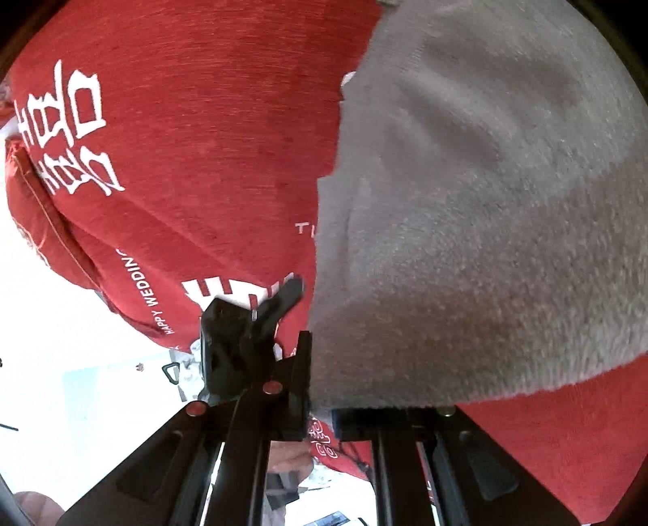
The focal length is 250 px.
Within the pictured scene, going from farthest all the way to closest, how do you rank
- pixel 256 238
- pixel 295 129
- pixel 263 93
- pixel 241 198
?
pixel 256 238 → pixel 241 198 → pixel 295 129 → pixel 263 93

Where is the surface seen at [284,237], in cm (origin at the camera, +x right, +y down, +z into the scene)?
(-6.2, -7.2, 45.3)

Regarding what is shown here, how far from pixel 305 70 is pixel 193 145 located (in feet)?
0.536

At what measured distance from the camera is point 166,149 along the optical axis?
0.825 feet

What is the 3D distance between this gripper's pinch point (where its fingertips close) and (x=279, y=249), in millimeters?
374

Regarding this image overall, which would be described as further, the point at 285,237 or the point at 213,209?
the point at 285,237

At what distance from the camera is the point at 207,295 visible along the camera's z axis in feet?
1.941

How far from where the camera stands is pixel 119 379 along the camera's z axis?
2099 millimetres

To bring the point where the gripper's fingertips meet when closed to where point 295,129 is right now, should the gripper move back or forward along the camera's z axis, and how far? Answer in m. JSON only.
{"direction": "forward", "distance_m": 0.148}

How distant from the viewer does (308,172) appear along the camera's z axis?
1.122 ft

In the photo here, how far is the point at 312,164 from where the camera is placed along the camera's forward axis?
0.331 meters

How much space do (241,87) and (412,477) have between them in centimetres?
31.8

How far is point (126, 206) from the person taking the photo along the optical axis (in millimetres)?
326

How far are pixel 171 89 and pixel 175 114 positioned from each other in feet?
0.117

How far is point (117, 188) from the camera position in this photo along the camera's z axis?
289 mm

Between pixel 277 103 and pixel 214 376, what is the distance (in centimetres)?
29.0

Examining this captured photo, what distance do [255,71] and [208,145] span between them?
0.114 metres

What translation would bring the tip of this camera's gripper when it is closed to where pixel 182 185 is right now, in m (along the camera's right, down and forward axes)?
(-0.200, -0.169, 0.179)

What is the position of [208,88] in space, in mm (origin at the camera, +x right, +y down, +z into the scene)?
(-119, -204, 193)

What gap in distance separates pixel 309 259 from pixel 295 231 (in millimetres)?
73

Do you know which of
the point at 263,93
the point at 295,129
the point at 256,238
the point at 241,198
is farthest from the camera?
the point at 256,238

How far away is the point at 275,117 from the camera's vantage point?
9.89 inches

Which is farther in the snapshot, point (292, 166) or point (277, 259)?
point (277, 259)

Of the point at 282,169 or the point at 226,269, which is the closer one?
the point at 282,169

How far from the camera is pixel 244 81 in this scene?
0.643 ft

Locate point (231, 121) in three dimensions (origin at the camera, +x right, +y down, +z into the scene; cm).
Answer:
(-10.3, -18.3, 23.9)
